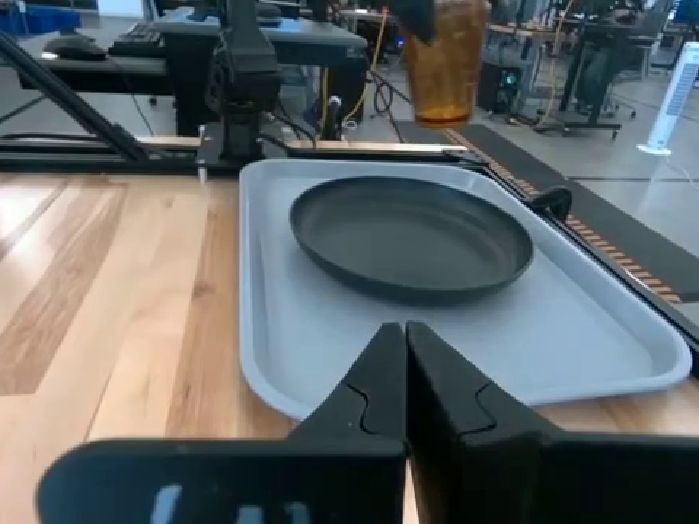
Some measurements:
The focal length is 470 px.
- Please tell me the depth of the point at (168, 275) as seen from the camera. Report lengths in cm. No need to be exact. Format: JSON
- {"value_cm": 42}
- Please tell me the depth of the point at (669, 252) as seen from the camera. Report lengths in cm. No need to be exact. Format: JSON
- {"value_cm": 245}
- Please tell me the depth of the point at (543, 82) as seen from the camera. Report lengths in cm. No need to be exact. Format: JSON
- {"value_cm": 445}
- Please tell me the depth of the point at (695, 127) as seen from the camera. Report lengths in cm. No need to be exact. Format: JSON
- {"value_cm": 482}
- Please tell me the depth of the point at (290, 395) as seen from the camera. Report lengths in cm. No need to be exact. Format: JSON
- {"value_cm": 31}
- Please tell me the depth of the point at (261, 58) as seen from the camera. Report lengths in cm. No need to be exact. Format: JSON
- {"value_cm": 60}
